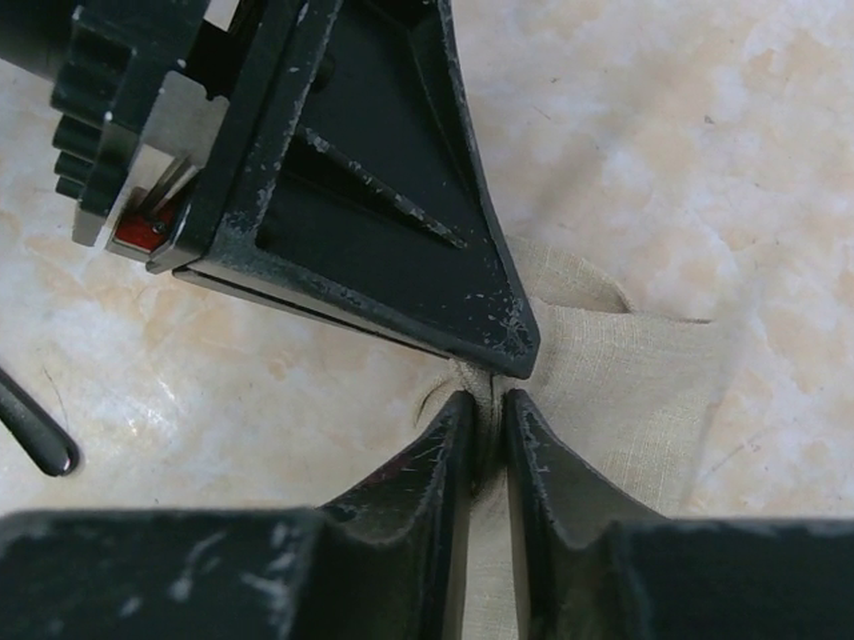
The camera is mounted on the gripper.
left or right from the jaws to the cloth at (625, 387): right
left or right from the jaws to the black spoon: left
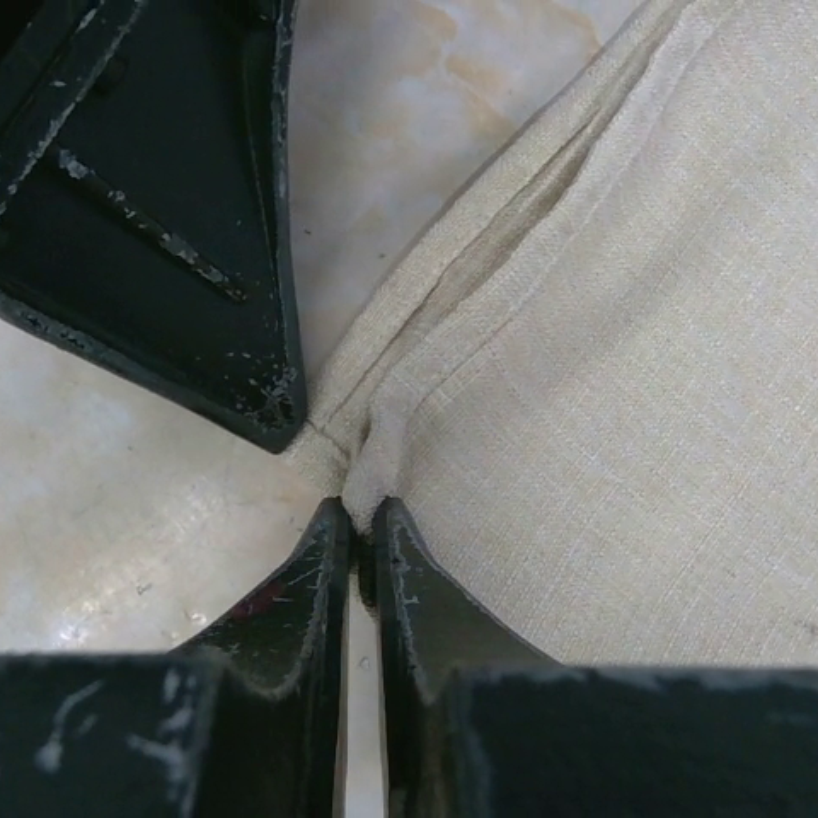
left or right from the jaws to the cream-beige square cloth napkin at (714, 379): right
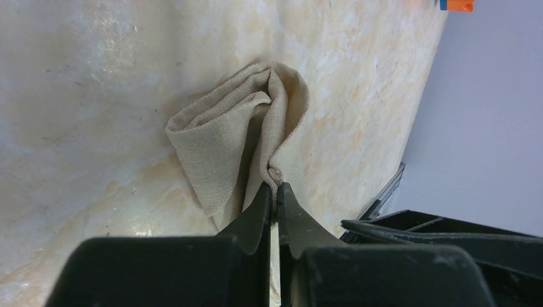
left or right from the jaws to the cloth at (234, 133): left
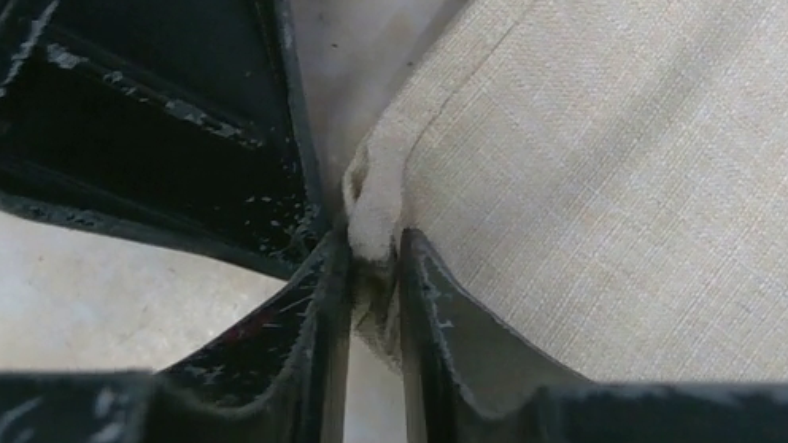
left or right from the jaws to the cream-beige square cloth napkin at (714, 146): right
